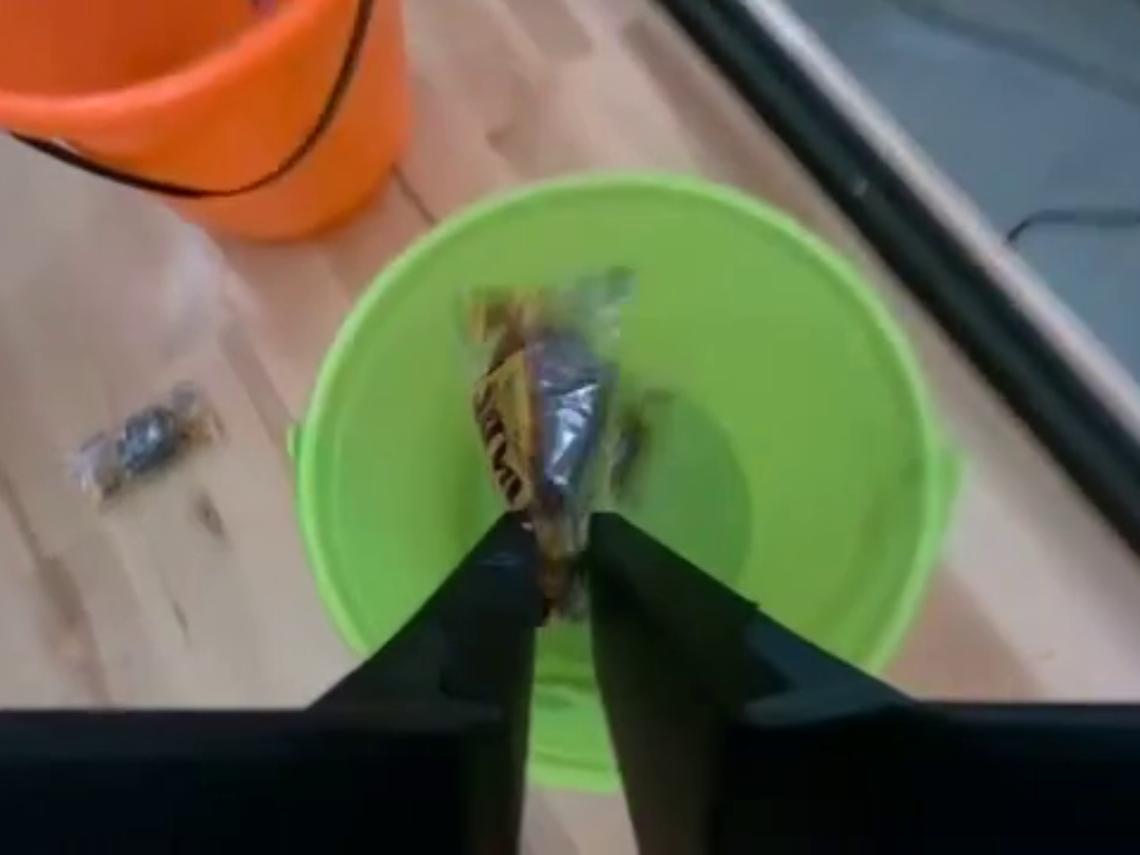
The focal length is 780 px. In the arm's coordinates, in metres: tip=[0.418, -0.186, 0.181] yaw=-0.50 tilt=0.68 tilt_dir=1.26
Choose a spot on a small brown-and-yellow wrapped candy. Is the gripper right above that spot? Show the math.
Small brown-and-yellow wrapped candy: at (542, 412)
Spot straight below the gripper: (605, 627)
Gap right in the picture ≈ -0.004 m
Gap up in the picture ≈ 0.020 m
Picture right, in the arm's axes = (cos(yaw), sin(yaw)) = (cos(-0.50), sin(-0.50)) = (0.878, -0.479)
Picture up, in the arm's axes = (-sin(yaw), cos(yaw)) = (0.479, 0.878)
Move = gap right · picture right + gap up · picture up = -0.004 · (0.878, -0.479) + 0.020 · (0.479, 0.878) = (0.006, 0.019) m
New position = tip + move = (0.418, -0.186) + (0.006, 0.019) = (0.424, -0.167) m
Distance to move = √(0.006² + 0.019²) = 0.01992 m
Lined up (within 0.02 m)? 0.01992 < 0.02, so yes
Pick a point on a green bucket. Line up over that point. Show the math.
Green bucket: at (744, 478)
Spot straight below the gripper: (605, 627)
Gap right in the picture ≈ 0.052 m
Gap up in the picture ≈ 0.051 m
Picture right, in the arm's axes = (cos(yaw), sin(yaw)) = (cos(-0.50), sin(-0.50)) = (0.878, -0.479)
Picture up, in the arm's axes = (-sin(yaw), cos(yaw)) = (0.479, 0.878)
Move = gap right · picture right + gap up · picture up = 0.052 · (0.878, -0.479) + 0.051 · (0.479, 0.878) = (0.070, 0.020) m
New position = tip + move = (0.418, -0.186) + (0.070, 0.020) = (0.488, -0.166) m
Distance to move = √(0.070² + 0.020²) = 0.073 m
Lined up before moving (within 0.02 m)? 0.073 ≥ 0.02, so no
